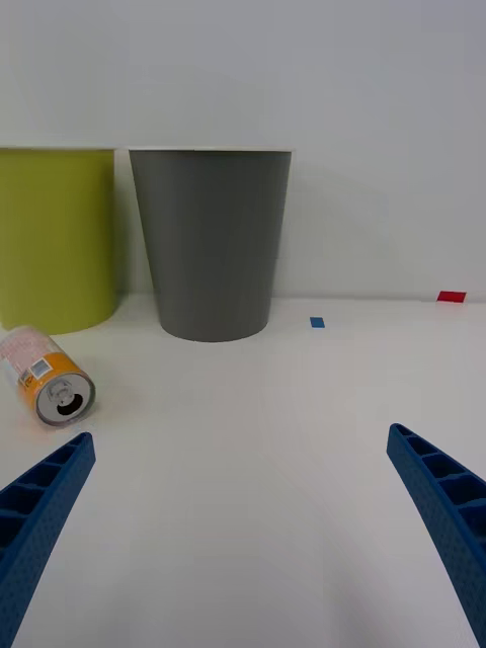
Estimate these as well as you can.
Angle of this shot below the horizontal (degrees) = 23
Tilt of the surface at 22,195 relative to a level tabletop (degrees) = 79
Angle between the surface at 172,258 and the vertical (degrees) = 7
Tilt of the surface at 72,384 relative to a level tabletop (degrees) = 87
